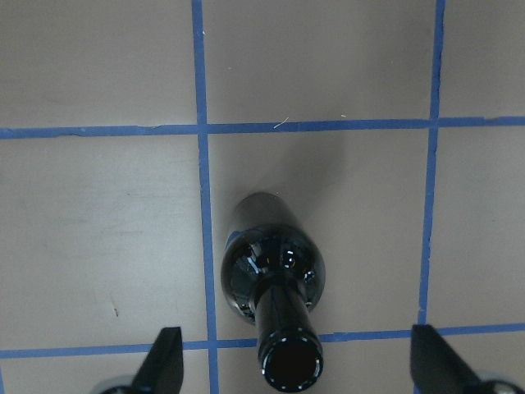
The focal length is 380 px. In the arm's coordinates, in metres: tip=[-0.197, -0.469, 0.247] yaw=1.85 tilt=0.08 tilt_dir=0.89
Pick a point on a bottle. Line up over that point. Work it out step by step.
Bottle: pixel (272, 272)
Where the gripper would land: (287, 308)
Offset right in the picture ~ -0.004 m
Offset up in the picture ~ 0.000 m
Picture right, in the arm's axes = (cos(yaw), sin(yaw)) = (cos(1.85), sin(1.85)) = (-0.276, 0.961)
Picture up, in the arm's axes = (-sin(yaw), cos(yaw)) = (-0.961, -0.276)
Move = offset right * picture right + offset up * picture up = -0.004 * (-0.276, 0.961) + 0.000 * (-0.961, -0.276) = (0.001, -0.004) m
Goal = tip + move = (-0.197, -0.469) + (0.001, -0.004) = (-0.196, -0.473) m
Length of the move = sqrt(0.001**2 + (-0.004)**2) = 0.004 m
Already lined up (within 0.02 m)? 0.004 < 0.02, so yes
